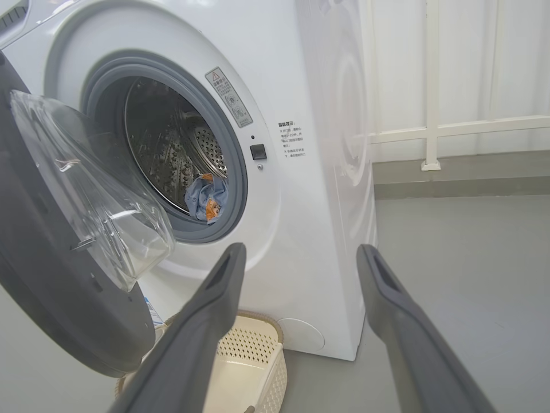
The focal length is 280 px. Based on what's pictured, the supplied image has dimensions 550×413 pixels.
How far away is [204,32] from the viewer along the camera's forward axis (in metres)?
0.36

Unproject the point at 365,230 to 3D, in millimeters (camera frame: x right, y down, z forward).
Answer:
(217, 59, 667)

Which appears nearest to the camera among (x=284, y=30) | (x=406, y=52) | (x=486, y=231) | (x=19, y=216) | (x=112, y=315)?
(x=19, y=216)

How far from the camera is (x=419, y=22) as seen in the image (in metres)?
1.03

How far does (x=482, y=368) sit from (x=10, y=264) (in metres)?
0.71

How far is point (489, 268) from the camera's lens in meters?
0.71

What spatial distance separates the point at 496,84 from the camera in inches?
39.81

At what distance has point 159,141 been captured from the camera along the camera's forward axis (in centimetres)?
62.3

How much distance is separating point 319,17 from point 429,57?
2.975ft

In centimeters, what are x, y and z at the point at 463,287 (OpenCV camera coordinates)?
(48.9, 21.0, 68.0)

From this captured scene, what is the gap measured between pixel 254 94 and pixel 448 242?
0.80 m

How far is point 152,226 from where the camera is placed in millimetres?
382

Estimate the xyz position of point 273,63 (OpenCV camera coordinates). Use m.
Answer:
(-0.002, -0.167, 0.342)

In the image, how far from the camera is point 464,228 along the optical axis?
2.942 feet

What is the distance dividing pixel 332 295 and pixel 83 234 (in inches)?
14.63

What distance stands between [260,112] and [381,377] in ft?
1.79

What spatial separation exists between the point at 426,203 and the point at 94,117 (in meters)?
1.09

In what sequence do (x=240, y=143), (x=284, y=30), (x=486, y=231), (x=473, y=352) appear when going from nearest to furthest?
(x=284, y=30) < (x=240, y=143) < (x=473, y=352) < (x=486, y=231)

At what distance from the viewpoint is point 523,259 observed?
2.325 ft

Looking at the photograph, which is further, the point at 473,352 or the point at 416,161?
the point at 416,161

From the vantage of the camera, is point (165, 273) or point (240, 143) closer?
point (240, 143)

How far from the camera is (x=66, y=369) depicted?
0.75 metres

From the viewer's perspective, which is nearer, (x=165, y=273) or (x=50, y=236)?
(x=50, y=236)
